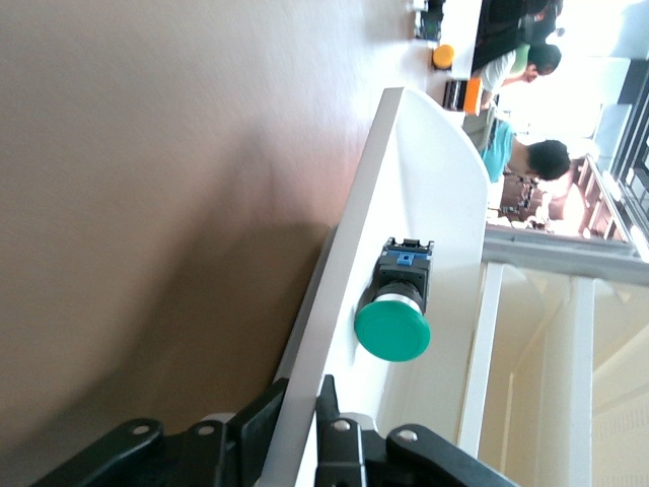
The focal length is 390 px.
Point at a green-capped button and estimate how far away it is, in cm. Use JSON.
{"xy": [392, 332], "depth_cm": 19.5}
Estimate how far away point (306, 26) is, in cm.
27.3
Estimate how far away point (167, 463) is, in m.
0.103
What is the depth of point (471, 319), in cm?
30.6
